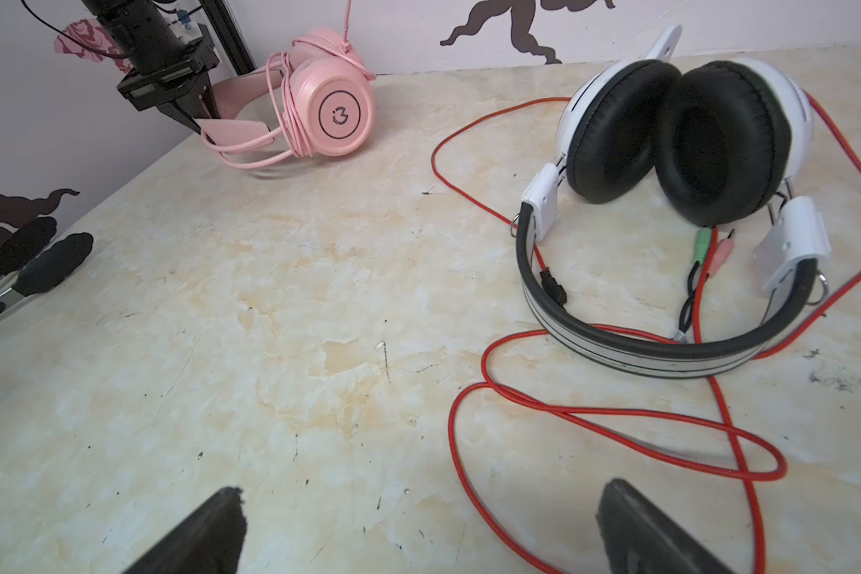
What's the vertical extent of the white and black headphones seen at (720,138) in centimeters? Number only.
10.1
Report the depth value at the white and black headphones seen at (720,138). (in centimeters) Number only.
24.0
